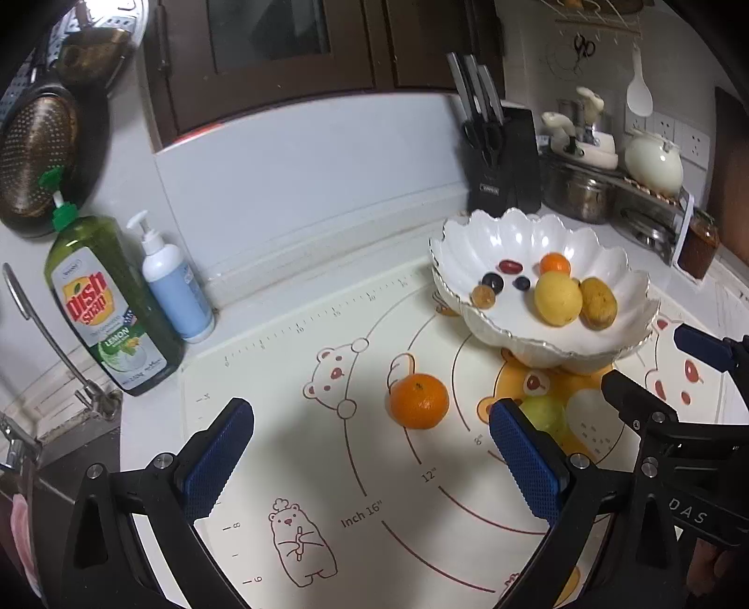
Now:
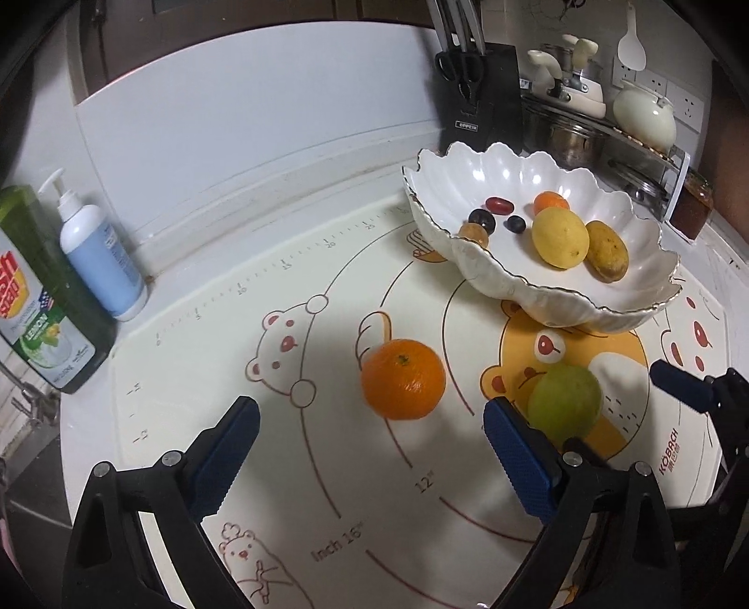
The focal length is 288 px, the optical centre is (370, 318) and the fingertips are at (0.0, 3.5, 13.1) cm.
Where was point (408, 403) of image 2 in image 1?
[420, 416]
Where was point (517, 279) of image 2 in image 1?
[504, 334]
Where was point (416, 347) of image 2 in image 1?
[429, 378]
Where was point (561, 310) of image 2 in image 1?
[536, 356]
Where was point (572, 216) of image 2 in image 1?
[566, 277]
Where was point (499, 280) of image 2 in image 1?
[491, 334]
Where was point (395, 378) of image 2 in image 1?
[412, 399]
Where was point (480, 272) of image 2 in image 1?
[478, 328]
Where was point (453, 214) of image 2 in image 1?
[470, 276]
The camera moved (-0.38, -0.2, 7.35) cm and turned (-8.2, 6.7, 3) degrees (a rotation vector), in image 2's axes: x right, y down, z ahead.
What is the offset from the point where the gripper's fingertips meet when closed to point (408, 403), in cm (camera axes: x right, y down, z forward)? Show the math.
In image 1: (420, 416)
Lens distortion: too large to triangulate
Estimated depth ≈ 14.4 cm
Right of the camera ≈ 2.0 cm
Down from the camera ≈ 4.4 cm
From the fingertips = (right, down, depth) − fingertips = (2.0, 4.4, 14.4) − (0.0, 3.5, 13.1) = (2.0, 0.9, 1.3) cm
If I closed now, would that point be between the fingertips? maybe
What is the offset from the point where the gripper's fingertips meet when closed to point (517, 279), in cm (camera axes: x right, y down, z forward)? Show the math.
In image 1: (504, 334)
Lens distortion: large, but it has little effect on this depth
With the camera's turn undone = (504, 334) rotated by (8.2, -6.7, -3) degrees = (465, 287)
Parallax in x = 465 − 517 = -52 px
Pixels from centre = 465 − 370 = 95 px
Depth = (focal length × move right − pixels from centre × move ahead) ÷ parallax = (288 × (-0.38) − 95 × 7.35) ÷ (-52) = (-109.44 − 698.25) ÷ (-52) = -807.69 ÷ (-52) = 15.5 cm
Right of the camera ≈ 8.8 cm
Down from the camera ≈ -2.3 cm
From the fingertips = (right, down, depth) − fingertips = (8.8, -2.3, 15.5) − (0.0, 3.5, 13.1) = (8.8, -5.8, 2.4) cm
If I closed now, would that point be between the fingertips? no
